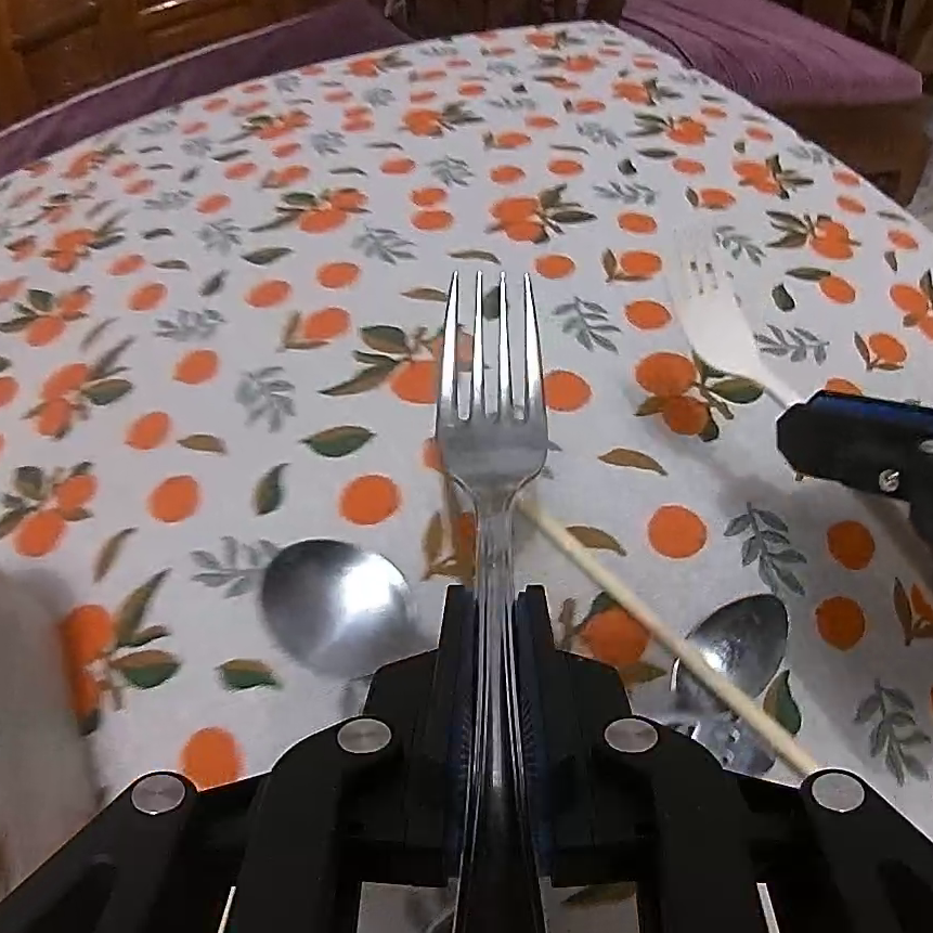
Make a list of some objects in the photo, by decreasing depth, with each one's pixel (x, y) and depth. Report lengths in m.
1. silver metal spoon: [340, 610], 0.196 m
2. silver metal spoon: [746, 639], 0.190 m
3. wooden chopstick: [773, 735], 0.178 m

